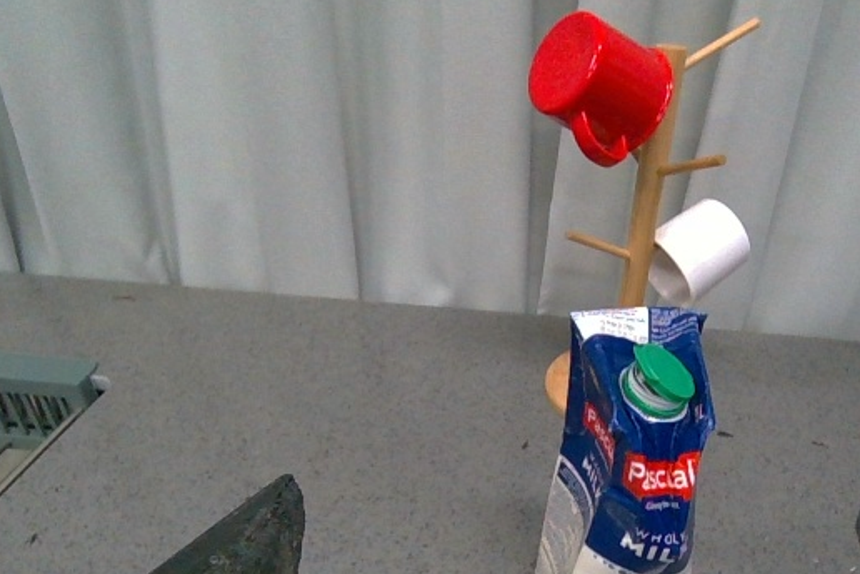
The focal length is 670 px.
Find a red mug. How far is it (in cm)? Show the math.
Location: (602, 84)
Edges: (538, 46), (657, 126)
Span in pixels = √((657 - 538)² + (126 - 46)²) = 143 px
Physical span ≈ 9.4 cm
Depth = focal length · physical span / span in pixels = 670 · 9.4 / 143 = 44.0 cm
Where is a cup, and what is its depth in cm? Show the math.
Location: (702, 244)
Edges: (651, 284), (737, 217)
Span in pixels = √((737 - 651)² + (284 - 217)²) = 109 px
Physical span ≈ 8.8 cm
Depth = focal length · physical span / span in pixels = 670 · 8.8 / 109 = 54.1 cm
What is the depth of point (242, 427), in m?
0.54
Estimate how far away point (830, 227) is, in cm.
65.5
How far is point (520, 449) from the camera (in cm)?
54.0
